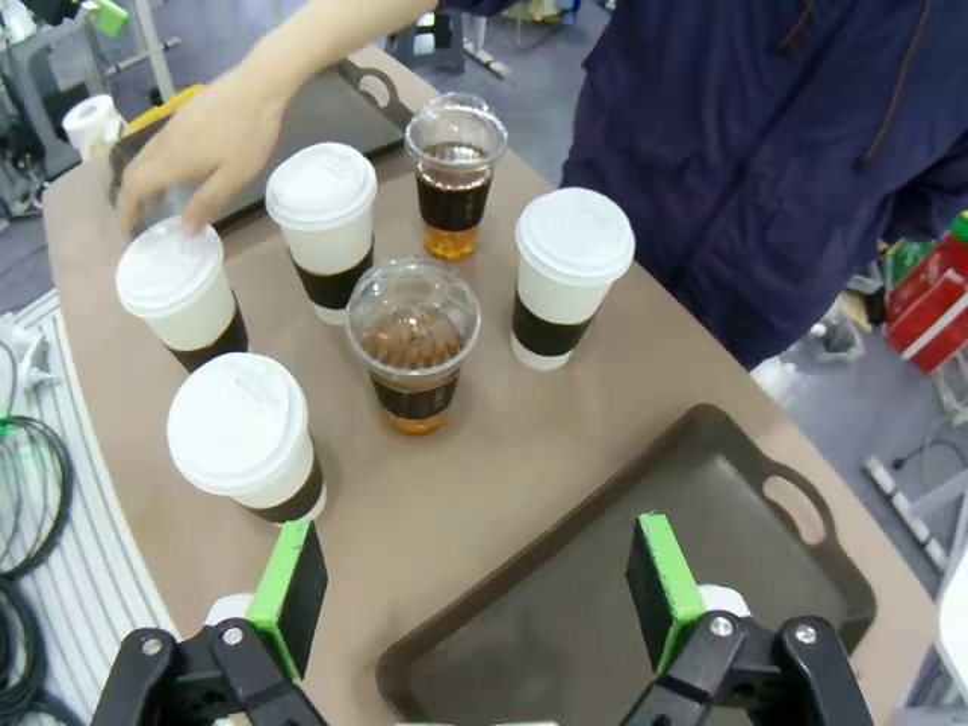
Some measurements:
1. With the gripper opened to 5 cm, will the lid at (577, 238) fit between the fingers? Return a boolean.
false
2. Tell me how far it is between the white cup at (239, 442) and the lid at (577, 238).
26.6 cm
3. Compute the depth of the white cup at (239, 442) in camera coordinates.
29.0 cm
